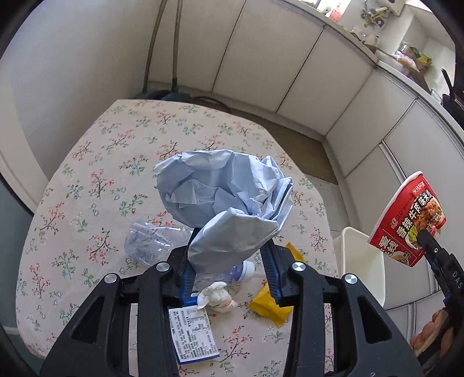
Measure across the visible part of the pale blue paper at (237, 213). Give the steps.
Actual span ≈ 5.7 cm
Endpoints: (209, 151), (255, 251)
Apparent span = √((255 - 209)² + (251 - 151)²) = 110 px
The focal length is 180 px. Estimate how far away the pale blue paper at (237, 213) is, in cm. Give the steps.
Depth = focal length · actual span / apparent span = 180 · 5.7 / 110 = 9.3 cm
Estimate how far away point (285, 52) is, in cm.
68.5
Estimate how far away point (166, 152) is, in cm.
33.4
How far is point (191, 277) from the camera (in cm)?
8.2
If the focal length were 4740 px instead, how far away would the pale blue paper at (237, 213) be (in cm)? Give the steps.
Depth = focal length · actual span / apparent span = 4740 · 5.7 / 110 = 245.6 cm
